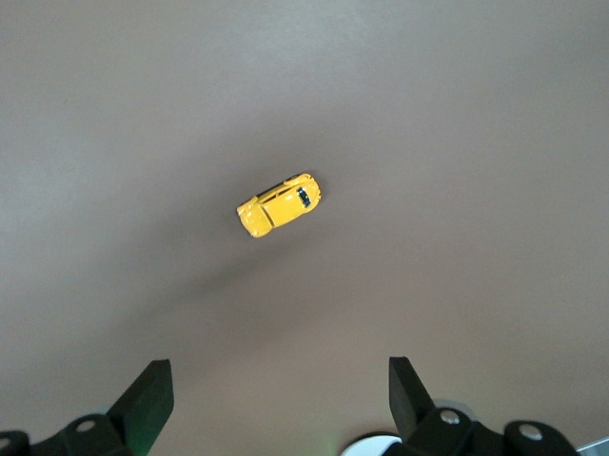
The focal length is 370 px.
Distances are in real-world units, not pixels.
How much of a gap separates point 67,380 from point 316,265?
0.42 metres

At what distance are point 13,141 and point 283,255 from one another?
0.35 metres

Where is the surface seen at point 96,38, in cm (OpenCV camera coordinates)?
(-22.6, -20.6, 39.3)

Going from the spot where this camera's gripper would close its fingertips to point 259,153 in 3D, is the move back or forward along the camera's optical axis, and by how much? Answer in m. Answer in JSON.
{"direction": "forward", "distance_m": 0.288}

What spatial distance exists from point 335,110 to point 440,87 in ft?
0.42

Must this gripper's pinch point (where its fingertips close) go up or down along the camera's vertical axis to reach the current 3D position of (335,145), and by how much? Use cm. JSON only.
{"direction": "up", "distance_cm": 16.3}

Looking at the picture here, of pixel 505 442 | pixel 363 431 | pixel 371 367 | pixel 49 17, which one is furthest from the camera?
pixel 363 431

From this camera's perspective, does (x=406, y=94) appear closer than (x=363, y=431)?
Yes

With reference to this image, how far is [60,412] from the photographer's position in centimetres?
57.2

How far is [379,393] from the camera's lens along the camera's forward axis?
60.6 cm

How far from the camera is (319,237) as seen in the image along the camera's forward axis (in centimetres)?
49.7

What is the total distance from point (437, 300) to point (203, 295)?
34.1cm

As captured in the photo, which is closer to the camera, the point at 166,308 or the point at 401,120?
the point at 401,120

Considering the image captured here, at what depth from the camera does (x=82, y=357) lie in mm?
539

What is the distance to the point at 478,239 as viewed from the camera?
51.4cm

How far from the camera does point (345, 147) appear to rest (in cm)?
45.6

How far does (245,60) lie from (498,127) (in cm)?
31.9

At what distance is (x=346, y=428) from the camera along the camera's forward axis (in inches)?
24.86

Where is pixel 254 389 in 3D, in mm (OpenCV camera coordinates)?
(-83, 256, 584)

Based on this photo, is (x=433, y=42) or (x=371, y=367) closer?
(x=433, y=42)

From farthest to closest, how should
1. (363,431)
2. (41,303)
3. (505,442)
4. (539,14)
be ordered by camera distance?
(363,431) → (41,303) → (539,14) → (505,442)

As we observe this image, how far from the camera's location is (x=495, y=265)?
531mm

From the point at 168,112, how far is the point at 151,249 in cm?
17.9

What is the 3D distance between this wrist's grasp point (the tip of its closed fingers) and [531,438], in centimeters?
9.8

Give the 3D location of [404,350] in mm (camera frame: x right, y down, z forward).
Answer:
(154, 190, 576)

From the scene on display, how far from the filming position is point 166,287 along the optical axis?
507 mm

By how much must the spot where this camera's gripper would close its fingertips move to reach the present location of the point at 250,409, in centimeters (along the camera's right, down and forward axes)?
(-8.1, 23.6, 43.5)
